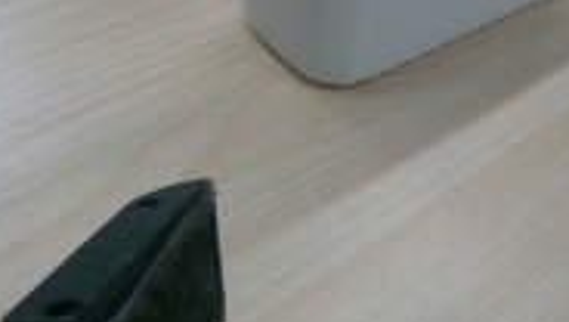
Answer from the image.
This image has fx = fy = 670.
Q1. Measure the straight-line distance from the surface at (310,78) to the surface at (149,261). In millimeters, please.
A1. roughly 182 millimetres

Q2. From the camera, how far is the surface at (527,91) (millimeters)?
A2. roughly 258 millimetres

Q3. Kindly provide the distance between the surface at (527,91) and the surface at (320,38). In millimeters, please.
A3. roughly 88 millimetres

